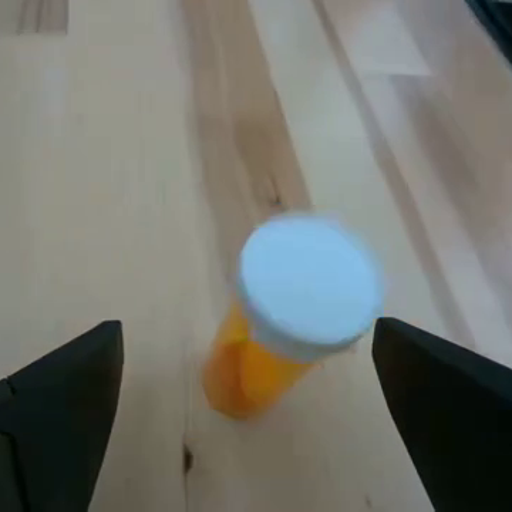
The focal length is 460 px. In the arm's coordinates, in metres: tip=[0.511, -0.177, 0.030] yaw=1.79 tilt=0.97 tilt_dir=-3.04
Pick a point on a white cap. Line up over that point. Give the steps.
White cap: pixel (312, 279)
Where the gripper would land: (249, 341)
Gap right in the image ~ 0.003 m
Gap up in the image ~ -0.004 m
Image right, in the arm's axes = (cos(yaw), sin(yaw)) = (cos(1.79), sin(1.79)) = (-0.217, 0.976)
Image up, in the arm's axes = (-sin(yaw), cos(yaw)) = (-0.976, -0.217)
Move = gap right * image right + gap up * image up = 0.003 * (-0.217, 0.976) + (-0.004) * (-0.976, -0.217) = (0.003, 0.004) m
Goal = tip + move = (0.511, -0.177) + (0.003, 0.004) = (0.514, -0.173) m
Length of the move = sqrt(0.003**2 + 0.004**2) = 0.005 m
Lined up before moving (within 0.02 m)? 0.005 < 0.02, so yes
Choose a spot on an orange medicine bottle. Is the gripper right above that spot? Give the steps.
Orange medicine bottle: pixel (283, 330)
Where the gripper would land: (249, 341)
Gap right in the image ~ -0.002 m
Gap up in the image ~ -0.013 m, after correcting for the viewing angle (in raw pixels, the point is above the landing spot)
Image right, in the arm's axes = (cos(yaw), sin(yaw)) = (cos(1.79), sin(1.79)) = (-0.217, 0.976)
Image up, in the arm's axes = (-sin(yaw), cos(yaw)) = (-0.976, -0.217)
Move = gap right * image right + gap up * image up = -0.002 * (-0.217, 0.976) + (-0.013) * (-0.976, -0.217) = (0.013, 0.001) m
Goal = tip + move = (0.511, -0.177) + (0.013, 0.001) = (0.524, -0.176) m
Length of the move = sqrt(0.013**2 + 0.001**2) = 0.013 m
Lined up (within 0.02 m)? 0.013 < 0.02, so yes
